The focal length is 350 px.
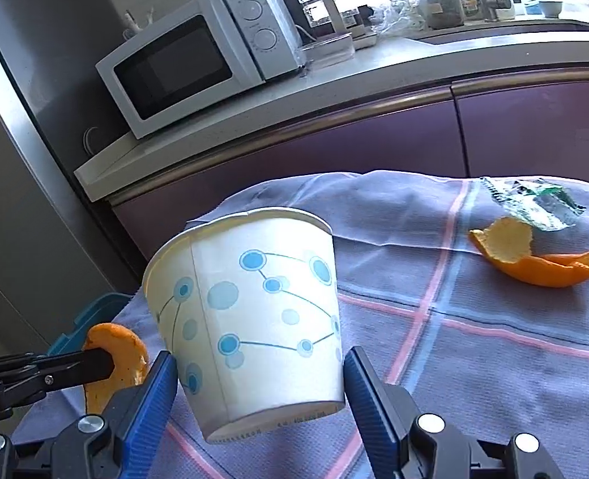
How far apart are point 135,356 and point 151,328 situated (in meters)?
0.133

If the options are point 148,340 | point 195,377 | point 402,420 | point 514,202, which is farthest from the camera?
point 148,340

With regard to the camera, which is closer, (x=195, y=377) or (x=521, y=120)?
(x=195, y=377)

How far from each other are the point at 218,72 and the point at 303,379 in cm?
75.4

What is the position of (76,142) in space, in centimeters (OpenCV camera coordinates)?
(-51.5, -24.8, 69.8)

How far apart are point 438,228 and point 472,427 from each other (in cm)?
15.5

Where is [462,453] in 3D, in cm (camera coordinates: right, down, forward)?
(4.1, 4.8, 6.3)

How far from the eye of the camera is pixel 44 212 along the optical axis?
0.618 m

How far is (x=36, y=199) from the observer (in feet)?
1.971

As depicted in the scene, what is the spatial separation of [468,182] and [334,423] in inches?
9.51

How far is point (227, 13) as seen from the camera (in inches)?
24.57

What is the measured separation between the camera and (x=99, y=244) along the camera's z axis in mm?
719

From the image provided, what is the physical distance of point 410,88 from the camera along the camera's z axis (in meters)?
0.507

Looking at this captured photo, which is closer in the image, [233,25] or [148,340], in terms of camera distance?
[148,340]

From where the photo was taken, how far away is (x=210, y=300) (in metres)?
0.115

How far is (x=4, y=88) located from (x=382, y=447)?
85.6 centimetres

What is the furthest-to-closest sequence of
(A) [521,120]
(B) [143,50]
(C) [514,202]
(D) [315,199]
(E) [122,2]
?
(E) [122,2] → (B) [143,50] → (A) [521,120] → (D) [315,199] → (C) [514,202]

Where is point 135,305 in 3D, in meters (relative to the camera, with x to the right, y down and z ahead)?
(-0.166, 0.068, 0.332)

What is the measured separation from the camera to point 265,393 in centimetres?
9.4

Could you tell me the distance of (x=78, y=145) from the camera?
0.701 meters

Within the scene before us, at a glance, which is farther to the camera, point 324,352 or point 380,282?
point 380,282

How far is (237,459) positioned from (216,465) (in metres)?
0.013

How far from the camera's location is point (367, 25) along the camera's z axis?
0.917m
